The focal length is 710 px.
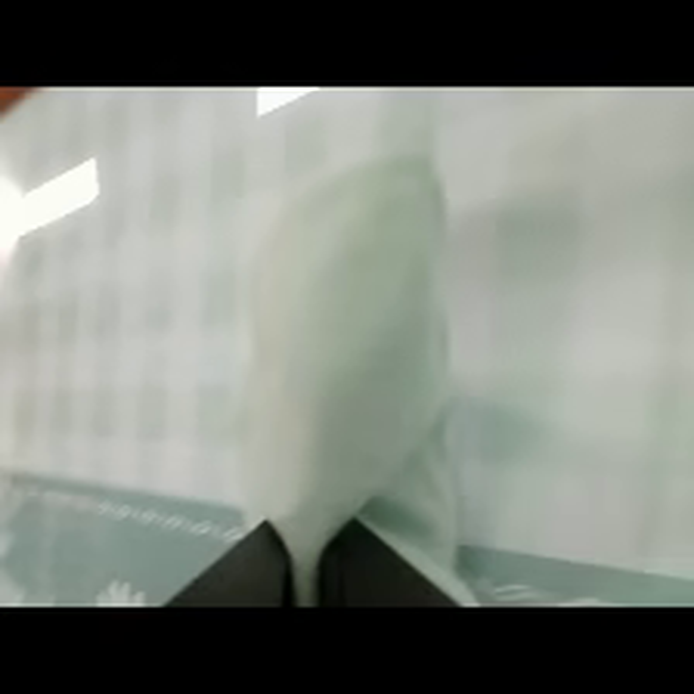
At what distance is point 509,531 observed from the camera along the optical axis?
314 millimetres

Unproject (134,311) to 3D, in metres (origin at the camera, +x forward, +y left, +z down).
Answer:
(0.546, 0.128, -0.059)

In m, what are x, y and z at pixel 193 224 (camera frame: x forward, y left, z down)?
(0.489, 0.074, -0.112)

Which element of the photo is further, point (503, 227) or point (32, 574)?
point (32, 574)

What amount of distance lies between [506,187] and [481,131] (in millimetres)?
30

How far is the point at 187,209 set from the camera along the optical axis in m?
0.49

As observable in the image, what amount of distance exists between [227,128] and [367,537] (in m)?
0.36

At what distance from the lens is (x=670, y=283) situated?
261mm

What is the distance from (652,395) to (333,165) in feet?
0.68

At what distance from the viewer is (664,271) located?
26.2 centimetres

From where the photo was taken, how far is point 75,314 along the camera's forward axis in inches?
24.23

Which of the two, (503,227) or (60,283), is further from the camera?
(60,283)

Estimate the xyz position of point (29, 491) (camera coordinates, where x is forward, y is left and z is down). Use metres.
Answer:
(0.672, 0.257, 0.098)

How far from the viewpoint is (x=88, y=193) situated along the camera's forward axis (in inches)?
23.75

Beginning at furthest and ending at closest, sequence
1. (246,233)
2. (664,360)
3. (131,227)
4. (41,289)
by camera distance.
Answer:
(41,289) > (131,227) > (246,233) > (664,360)

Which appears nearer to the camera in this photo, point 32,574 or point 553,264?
point 553,264

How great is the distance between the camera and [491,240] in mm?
315

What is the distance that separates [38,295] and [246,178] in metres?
0.31

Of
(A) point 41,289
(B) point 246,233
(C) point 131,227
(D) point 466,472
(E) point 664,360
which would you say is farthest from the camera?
(A) point 41,289

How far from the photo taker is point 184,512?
48.8 centimetres

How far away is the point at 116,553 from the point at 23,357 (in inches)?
9.65

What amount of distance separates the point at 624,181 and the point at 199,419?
0.989ft

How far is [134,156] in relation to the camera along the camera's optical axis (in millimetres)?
549
